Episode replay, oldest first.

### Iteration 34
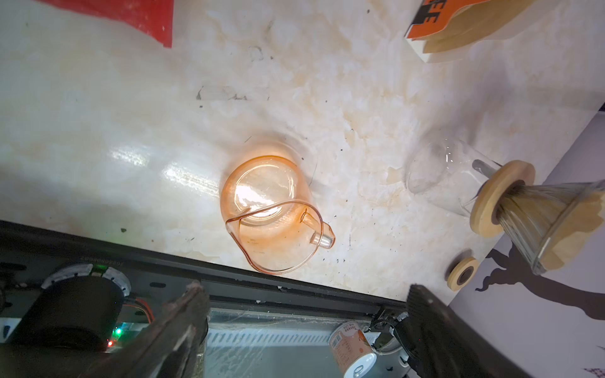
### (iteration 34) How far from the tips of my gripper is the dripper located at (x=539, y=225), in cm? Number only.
25.8


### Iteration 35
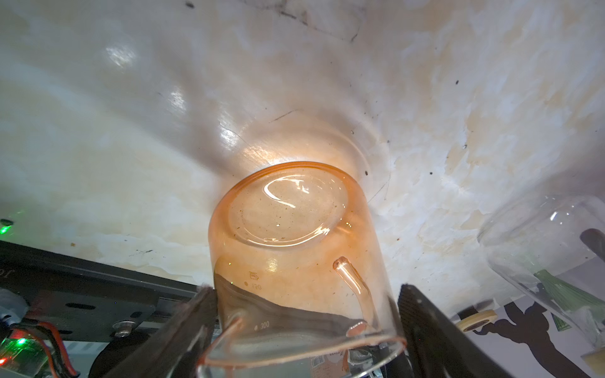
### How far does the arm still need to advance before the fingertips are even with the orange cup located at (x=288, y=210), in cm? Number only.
5.6


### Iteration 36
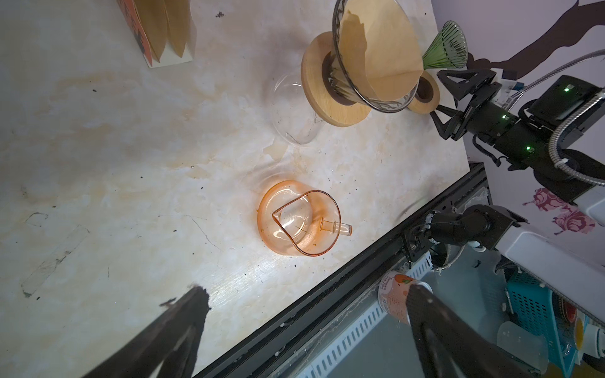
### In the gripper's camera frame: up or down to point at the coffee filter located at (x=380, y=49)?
up

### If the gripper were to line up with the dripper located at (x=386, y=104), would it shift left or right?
right


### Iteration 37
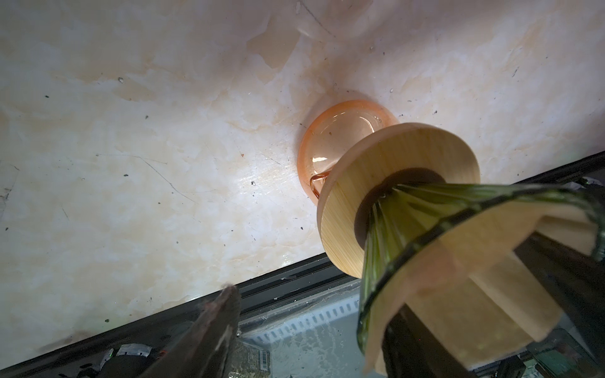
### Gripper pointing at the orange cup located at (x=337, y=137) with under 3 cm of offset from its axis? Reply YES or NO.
NO.

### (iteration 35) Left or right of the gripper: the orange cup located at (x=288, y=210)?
left

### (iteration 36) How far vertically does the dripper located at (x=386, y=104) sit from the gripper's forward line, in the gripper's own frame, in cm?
up 5.9

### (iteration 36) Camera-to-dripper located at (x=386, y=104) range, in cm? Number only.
19.1

